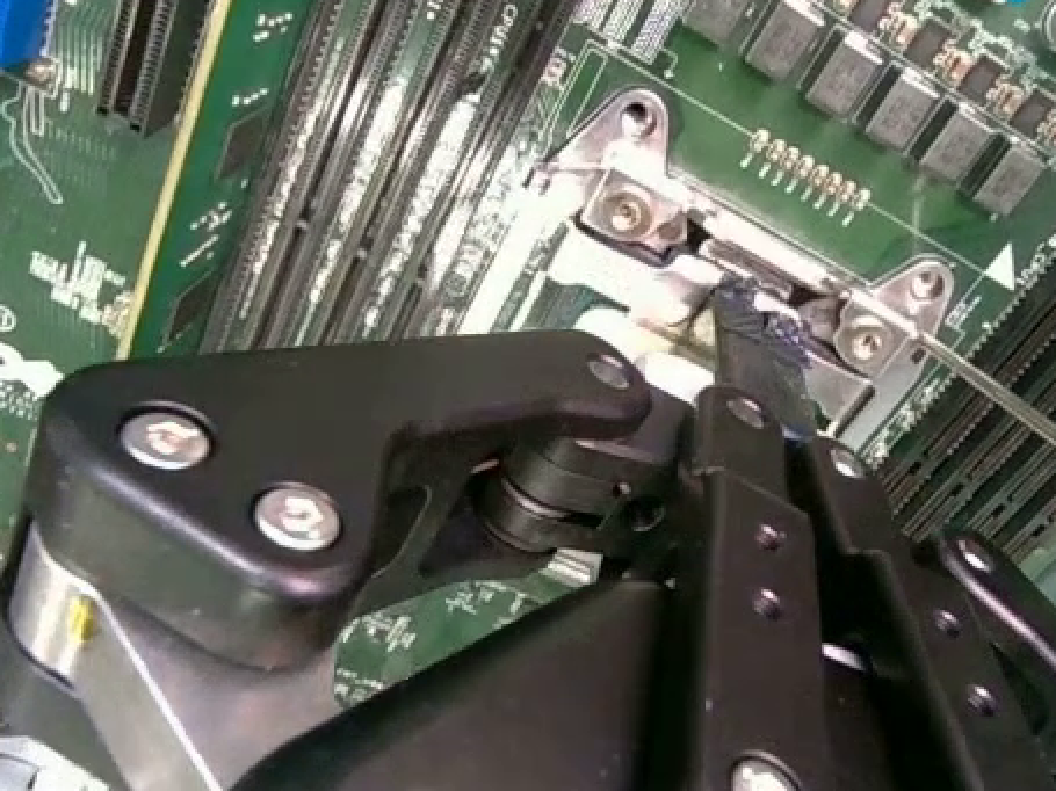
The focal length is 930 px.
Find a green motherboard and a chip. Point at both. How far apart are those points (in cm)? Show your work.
Green motherboard: at (254, 105), depth ≈ 12.7 cm
Chip: at (790, 31), depth ≈ 12.9 cm
Gap in the image plane ≈ 7.5 cm
Depth gap = 12.9 − 12.7 = 0.2 cm
Straight-line distance = √(gap in the image plane² + depth gap²) = √(7.5² + 0.2²) = 7.5 cm
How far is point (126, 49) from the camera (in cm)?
12.9
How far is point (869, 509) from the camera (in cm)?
11.7
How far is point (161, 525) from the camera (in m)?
0.07
